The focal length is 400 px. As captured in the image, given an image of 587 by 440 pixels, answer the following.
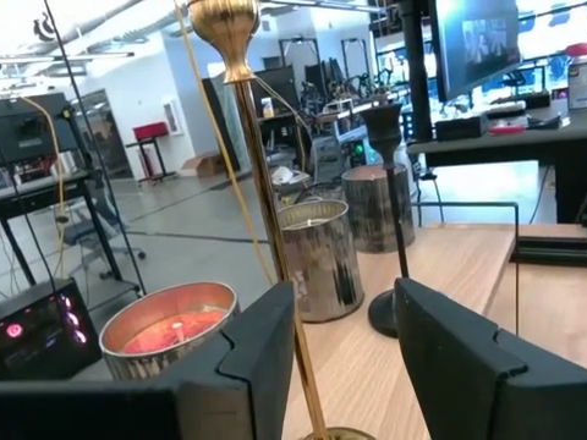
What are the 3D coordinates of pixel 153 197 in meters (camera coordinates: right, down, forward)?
(-1.932, -0.312, 5.523)

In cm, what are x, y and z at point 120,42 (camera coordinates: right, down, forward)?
(-223.9, -230.5, 517.3)

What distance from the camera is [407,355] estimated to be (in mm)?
94

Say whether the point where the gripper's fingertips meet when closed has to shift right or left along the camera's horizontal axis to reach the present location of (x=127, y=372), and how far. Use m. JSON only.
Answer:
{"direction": "left", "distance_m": 0.092}

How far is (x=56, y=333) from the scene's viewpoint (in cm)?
207.0

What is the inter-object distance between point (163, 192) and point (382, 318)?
573.9 centimetres

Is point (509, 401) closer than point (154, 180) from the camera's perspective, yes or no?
Yes

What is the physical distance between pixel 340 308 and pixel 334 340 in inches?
1.34

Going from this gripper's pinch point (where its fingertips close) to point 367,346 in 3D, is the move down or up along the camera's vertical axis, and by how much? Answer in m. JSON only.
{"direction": "down", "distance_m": 0.076}

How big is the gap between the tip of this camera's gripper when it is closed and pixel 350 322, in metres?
0.238

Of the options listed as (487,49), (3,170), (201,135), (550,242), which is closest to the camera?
(550,242)

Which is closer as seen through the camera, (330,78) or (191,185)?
(330,78)

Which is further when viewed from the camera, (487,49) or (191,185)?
(191,185)

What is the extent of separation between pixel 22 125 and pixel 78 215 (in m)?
1.200

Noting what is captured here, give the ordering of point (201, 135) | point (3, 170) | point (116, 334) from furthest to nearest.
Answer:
point (201, 135) → point (3, 170) → point (116, 334)

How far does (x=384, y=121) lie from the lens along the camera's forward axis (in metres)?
0.272

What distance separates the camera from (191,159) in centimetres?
578.4

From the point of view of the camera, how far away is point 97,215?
2.935 metres

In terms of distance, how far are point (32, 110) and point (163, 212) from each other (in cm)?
295.0

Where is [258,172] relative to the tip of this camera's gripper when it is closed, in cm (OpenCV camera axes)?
(-2.6, -3.8, 4.0)

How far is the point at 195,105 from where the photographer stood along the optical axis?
221.60 inches

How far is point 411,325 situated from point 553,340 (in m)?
0.487

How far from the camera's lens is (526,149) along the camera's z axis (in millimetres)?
907

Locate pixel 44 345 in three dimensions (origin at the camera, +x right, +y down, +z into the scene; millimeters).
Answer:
(-1256, 633, 2007)

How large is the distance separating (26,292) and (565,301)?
93.08 inches

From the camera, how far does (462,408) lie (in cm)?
6.9

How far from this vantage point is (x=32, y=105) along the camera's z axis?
7.225 feet
